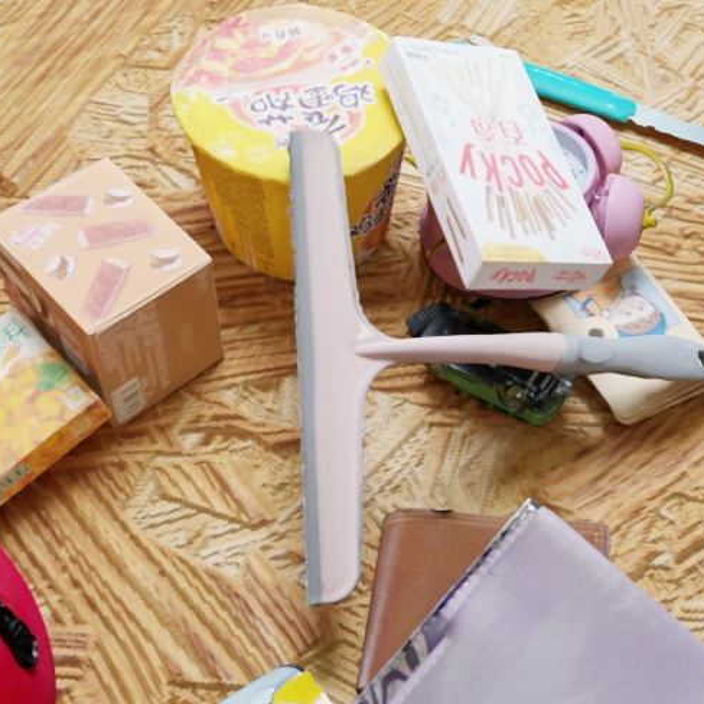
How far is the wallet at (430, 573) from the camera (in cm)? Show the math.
Opposite edges: (359, 665), (609, 528)
Actual size across the line of sight ~ 14.5 cm
Size in pixels = sqrt((609 - 359)**2 + (665 - 528)**2) = 285 px
Focal length ~ 1320 px
Distance = focal length * actual size / size in pixels = 1320 * 14.5 / 285 = 67.2 cm
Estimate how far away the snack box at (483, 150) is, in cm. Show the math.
Opposite edges: (430, 40), (535, 295)
Actual size across the line of sight ~ 15.1 cm
Size in pixels = sqrt((535 - 430)**2 + (295 - 40)**2) = 276 px
Distance = focal length * actual size / size in pixels = 1320 * 15.1 / 276 = 72.2 cm
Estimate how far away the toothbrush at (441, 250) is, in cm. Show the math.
Opposite edges: (420, 215), (619, 271)
Actual size across the line of sight ~ 12.7 cm
Size in pixels = sqrt((619 - 420)**2 + (271 - 215)**2) = 207 px
Distance = focal length * actual size / size in pixels = 1320 * 12.7 / 207 = 81.0 cm
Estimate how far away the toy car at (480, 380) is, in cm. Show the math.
Opposite edges: (413, 314), (558, 412)
Actual size across the line of sight ~ 10.0 cm
Size in pixels = sqrt((558 - 413)**2 + (412 - 314)**2) = 175 px
Distance = focal length * actual size / size in pixels = 1320 * 10.0 / 175 = 75.4 cm
